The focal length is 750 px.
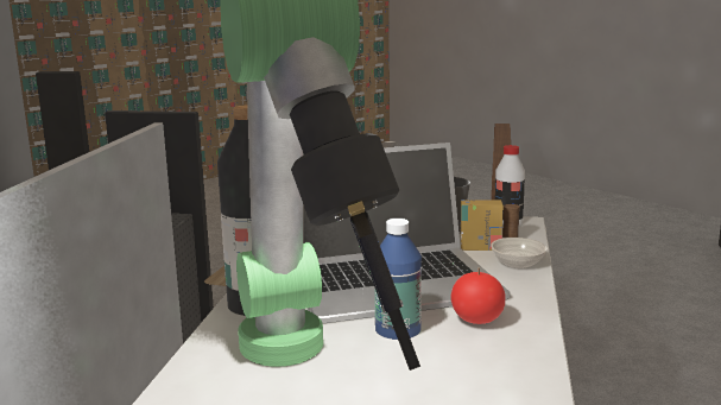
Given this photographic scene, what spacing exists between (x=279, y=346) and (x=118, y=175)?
66.4 cm

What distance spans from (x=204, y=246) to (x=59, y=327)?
1256 mm

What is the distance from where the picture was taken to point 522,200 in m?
1.481

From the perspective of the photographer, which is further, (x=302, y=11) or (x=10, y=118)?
(x=10, y=118)

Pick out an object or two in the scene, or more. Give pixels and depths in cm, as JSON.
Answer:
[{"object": "bottle", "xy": [511, 179], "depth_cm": 145.9}, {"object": "cylinder", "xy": [511, 221], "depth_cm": 138.1}]

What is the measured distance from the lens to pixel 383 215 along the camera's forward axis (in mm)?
1322

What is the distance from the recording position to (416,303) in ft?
3.431

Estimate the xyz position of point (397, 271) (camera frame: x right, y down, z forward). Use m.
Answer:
(0.050, 0.094, 1.020)

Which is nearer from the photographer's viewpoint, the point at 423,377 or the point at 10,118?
the point at 423,377

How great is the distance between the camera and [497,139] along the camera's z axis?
2752 millimetres

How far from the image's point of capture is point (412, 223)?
1.335 metres

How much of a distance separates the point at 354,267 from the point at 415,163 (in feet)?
0.726

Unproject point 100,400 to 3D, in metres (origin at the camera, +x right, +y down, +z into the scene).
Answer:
(-0.502, 0.383, 1.433)

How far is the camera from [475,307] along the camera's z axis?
1.058 m

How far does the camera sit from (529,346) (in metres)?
1.029

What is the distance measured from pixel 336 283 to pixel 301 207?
29.1 cm

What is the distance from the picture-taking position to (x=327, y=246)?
129.6 cm
